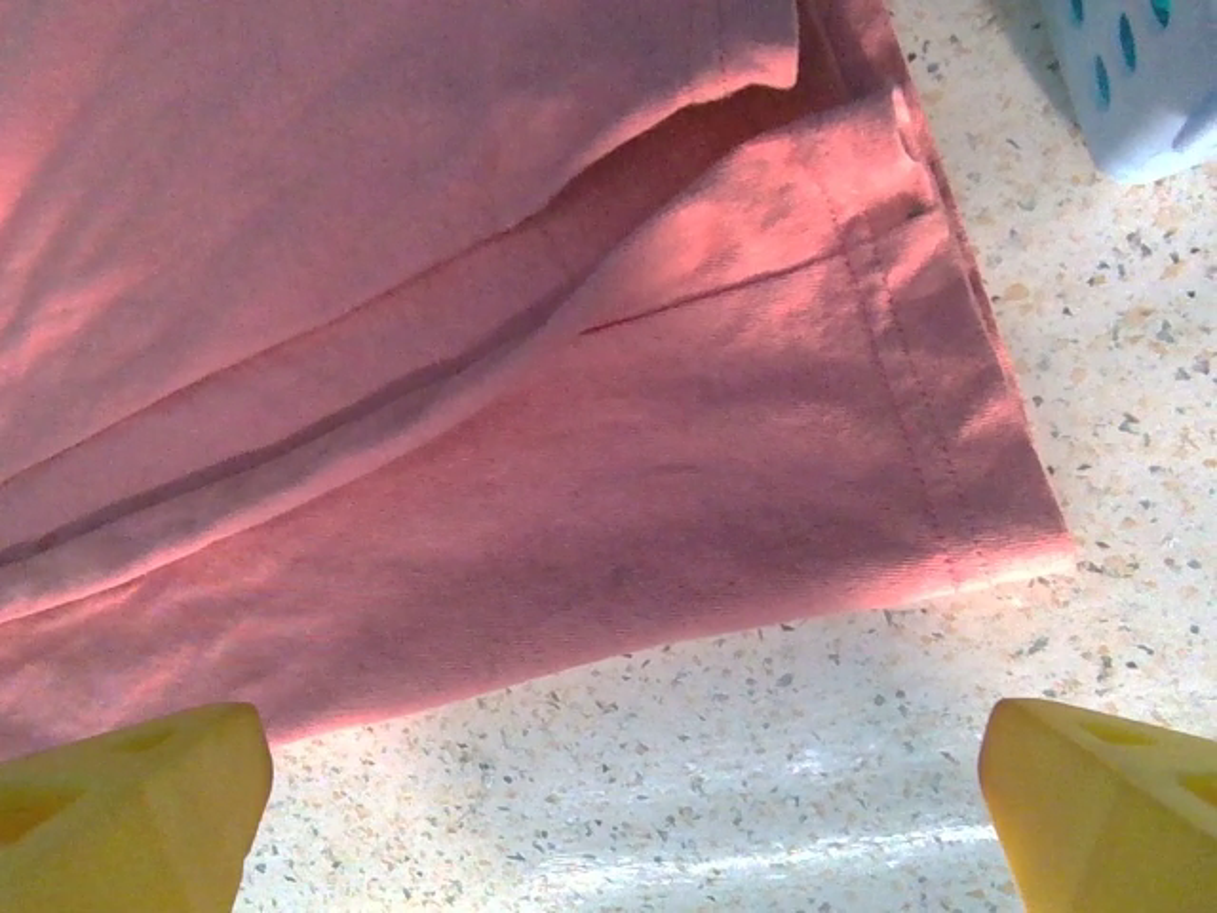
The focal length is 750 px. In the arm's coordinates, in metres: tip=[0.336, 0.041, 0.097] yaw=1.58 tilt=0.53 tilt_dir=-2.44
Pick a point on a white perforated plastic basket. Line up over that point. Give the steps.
White perforated plastic basket: pixel (1138, 58)
Where the gripper would land: (742, 597)
Error right in the image ~ 0.064 m
Error up in the image ~ 0.091 m
Image right, in the arm's axes = (cos(yaw), sin(yaw)) = (cos(1.58), sin(1.58)) = (-0.009, 1.000)
Image up, in the arm's axes = (-sin(yaw), cos(yaw)) = (-1.000, -0.009)
Move = error right * image right + error up * image up = 0.064 * (-0.009, 1.000) + 0.091 * (-1.000, -0.009) = (-0.092, 0.063) m
New position = tip + move = (0.336, 0.041) + (-0.092, 0.063) = (0.244, 0.104) m
Distance to move = sqrt((-0.092)**2 + 0.063**2) = 0.112 m
Lined up before the move (within 0.02 m)? 0.112 >= 0.02, so no
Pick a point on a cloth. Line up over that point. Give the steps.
Cloth: pixel (508, 341)
Where the gripper would land: (742, 597)
Error right in the image ~ -0.060 m
Error up in the image ~ 0.060 m
Image right, in the arm's axes = (cos(yaw), sin(yaw)) = (cos(1.58), sin(1.58)) = (-0.009, 1.000)
Image up, in the arm's axes = (-sin(yaw), cos(yaw)) = (-1.000, -0.009)
Move = error right * image right + error up * image up = -0.060 * (-0.009, 1.000) + 0.060 * (-1.000, -0.009) = (-0.059, -0.061) m
New position = tip + move = (0.336, 0.041) + (-0.059, -0.061) = (0.277, -0.020) m
Distance to move = sqrt((-0.059)**2 + (-0.061)**2) = 0.085 m
Lined up before the move (within 0.02 m)? 0.085 >= 0.02, so no
